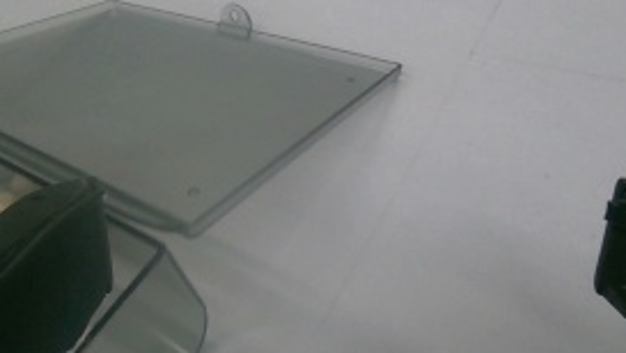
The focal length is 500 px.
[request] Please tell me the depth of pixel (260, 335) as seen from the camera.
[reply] About 145mm
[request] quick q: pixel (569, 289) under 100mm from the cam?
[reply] Nope
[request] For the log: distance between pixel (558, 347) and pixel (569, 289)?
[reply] About 18mm
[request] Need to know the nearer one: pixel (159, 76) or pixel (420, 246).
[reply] Pixel (420, 246)
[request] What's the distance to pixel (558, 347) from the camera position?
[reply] About 131mm
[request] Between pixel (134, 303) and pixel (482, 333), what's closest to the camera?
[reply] Pixel (482, 333)
